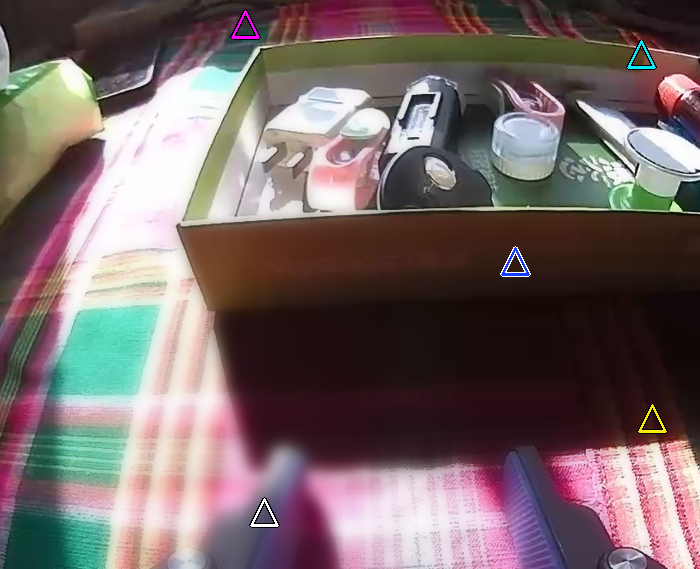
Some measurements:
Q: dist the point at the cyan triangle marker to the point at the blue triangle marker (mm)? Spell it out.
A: one hundred seventy-seven millimetres
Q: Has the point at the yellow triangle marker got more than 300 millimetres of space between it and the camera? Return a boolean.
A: false
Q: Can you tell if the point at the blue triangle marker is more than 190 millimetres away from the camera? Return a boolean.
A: false
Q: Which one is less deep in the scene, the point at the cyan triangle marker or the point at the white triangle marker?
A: the point at the white triangle marker
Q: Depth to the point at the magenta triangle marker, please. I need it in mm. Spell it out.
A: three hundred eighty-one millimetres
